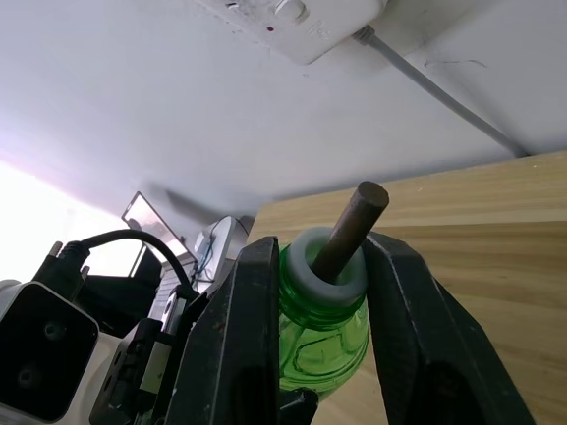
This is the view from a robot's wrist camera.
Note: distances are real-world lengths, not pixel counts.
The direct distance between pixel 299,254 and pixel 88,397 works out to 120 millimeters.
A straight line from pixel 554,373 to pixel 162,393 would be 209 millimeters long.
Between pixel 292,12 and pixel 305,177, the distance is 355 millimeters.
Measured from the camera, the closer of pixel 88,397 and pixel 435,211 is pixel 88,397.
